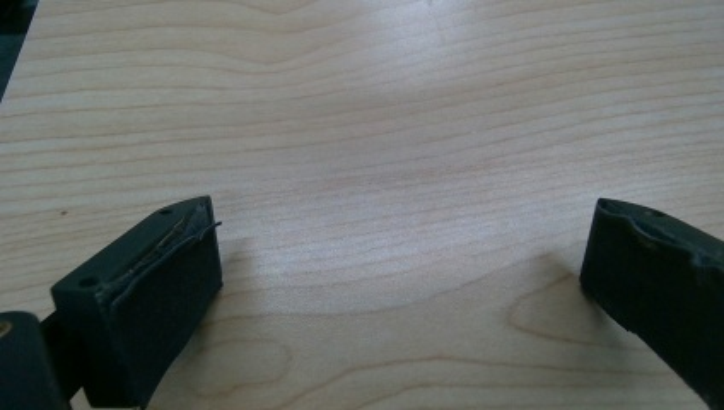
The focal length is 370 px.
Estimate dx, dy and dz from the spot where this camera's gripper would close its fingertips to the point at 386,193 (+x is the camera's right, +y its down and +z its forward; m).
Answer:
(-0.001, -0.011, 0.015)

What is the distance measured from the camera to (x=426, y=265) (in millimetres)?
118

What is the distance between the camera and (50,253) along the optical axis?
12.1 cm

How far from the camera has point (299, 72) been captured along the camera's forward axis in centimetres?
15.2

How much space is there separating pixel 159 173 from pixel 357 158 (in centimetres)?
7.2

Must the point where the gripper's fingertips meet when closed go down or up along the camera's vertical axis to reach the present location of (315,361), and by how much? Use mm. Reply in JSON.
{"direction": "down", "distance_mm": 38}

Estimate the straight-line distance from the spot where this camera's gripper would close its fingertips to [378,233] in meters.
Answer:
0.010

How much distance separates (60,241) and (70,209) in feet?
0.039

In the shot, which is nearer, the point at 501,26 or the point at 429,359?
the point at 429,359

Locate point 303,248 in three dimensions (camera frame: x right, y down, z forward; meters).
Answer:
(-0.019, 0.014, 0.121)

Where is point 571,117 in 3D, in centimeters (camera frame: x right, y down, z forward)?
(7.9, -3.3, 14.0)

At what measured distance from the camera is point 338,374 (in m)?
0.106

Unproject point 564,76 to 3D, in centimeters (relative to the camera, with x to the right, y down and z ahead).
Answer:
(8.1, -5.2, 14.8)

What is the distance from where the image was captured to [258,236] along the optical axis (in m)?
0.123

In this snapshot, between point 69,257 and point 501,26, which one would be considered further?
point 501,26

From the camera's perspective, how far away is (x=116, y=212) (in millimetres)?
127

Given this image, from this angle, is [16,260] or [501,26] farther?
[501,26]

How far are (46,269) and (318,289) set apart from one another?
8.9 centimetres

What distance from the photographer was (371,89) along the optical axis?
0.483ft

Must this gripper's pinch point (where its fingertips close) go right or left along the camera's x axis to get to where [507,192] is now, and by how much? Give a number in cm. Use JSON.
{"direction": "right", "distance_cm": 4.1}

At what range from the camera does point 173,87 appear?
14.9 centimetres

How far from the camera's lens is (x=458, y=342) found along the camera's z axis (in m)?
0.109

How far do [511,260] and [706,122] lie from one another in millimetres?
95

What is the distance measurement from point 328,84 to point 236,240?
0.071 m

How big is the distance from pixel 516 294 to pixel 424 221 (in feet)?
0.119
